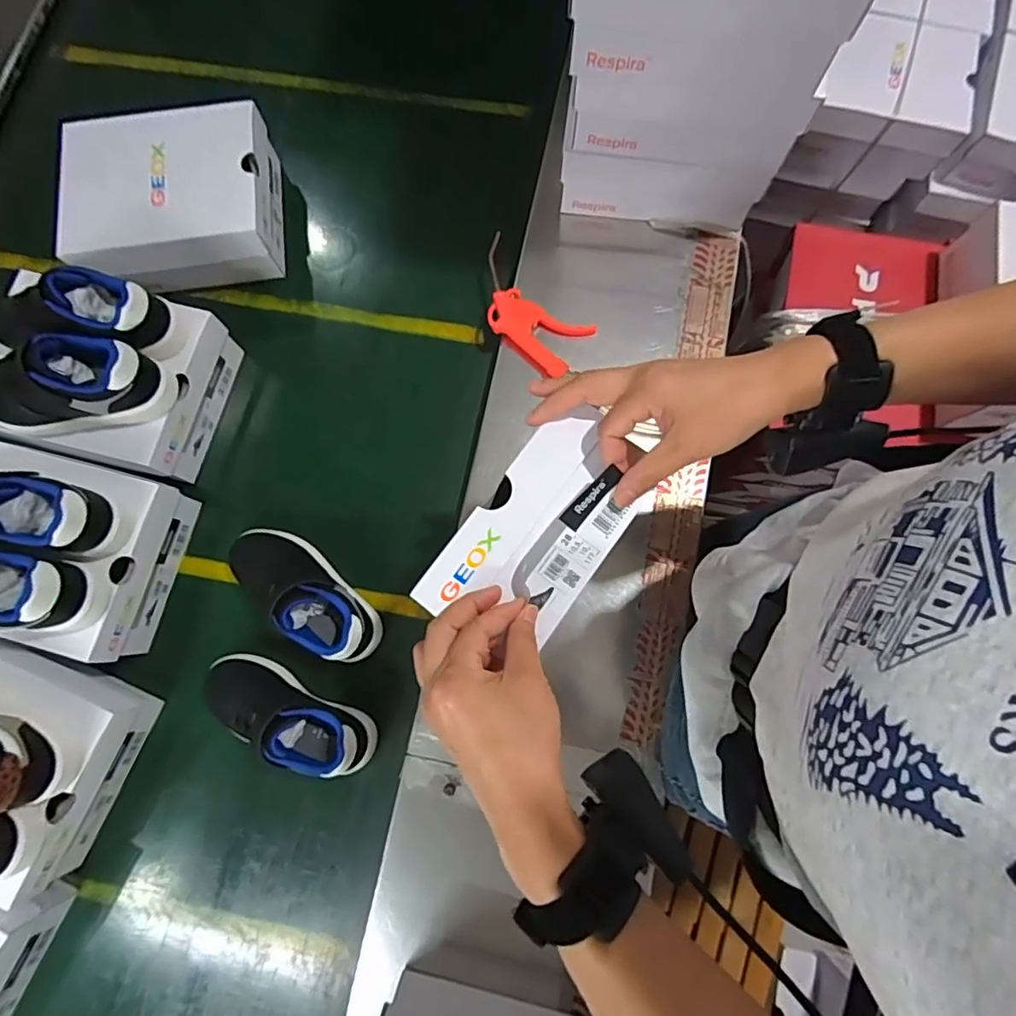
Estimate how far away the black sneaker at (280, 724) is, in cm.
57.5
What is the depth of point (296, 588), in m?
0.563
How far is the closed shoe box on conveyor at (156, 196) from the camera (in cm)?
69.7
